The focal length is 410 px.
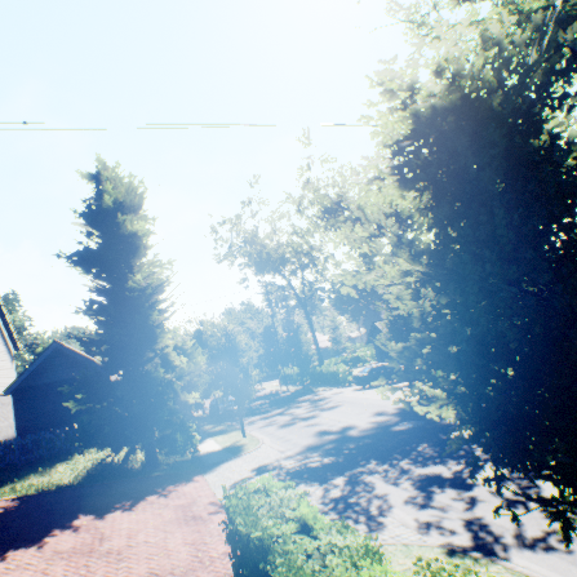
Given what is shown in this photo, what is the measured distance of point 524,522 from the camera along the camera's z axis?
27.8 ft

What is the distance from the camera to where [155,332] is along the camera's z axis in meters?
17.6

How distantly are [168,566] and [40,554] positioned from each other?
354 cm

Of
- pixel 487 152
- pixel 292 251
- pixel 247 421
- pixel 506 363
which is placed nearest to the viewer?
pixel 487 152

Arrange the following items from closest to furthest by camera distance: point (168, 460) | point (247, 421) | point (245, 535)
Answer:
1. point (245, 535)
2. point (168, 460)
3. point (247, 421)

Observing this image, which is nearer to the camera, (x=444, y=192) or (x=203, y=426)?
(x=444, y=192)

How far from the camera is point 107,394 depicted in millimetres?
16805

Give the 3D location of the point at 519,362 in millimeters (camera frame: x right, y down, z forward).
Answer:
(2307, 758, 4472)

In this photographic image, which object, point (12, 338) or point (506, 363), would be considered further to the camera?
point (12, 338)

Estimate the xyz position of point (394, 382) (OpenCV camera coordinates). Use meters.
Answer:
(8.19, 7.56, 33.83)

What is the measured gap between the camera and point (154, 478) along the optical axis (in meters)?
15.9

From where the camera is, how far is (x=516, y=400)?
4.53 m

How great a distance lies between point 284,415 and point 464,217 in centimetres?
2481

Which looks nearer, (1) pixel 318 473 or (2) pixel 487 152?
(2) pixel 487 152

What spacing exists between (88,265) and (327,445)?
12817 mm

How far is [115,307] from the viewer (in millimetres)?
17478

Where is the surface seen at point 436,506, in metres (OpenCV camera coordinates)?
(3.32, 4.99, 9.75)

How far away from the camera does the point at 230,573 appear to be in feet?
26.4

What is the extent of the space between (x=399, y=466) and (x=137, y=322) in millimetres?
11069

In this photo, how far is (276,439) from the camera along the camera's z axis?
20.1 metres

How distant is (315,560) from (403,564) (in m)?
3.54

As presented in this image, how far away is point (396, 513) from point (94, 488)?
37.4 feet

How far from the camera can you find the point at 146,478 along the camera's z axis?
1596cm
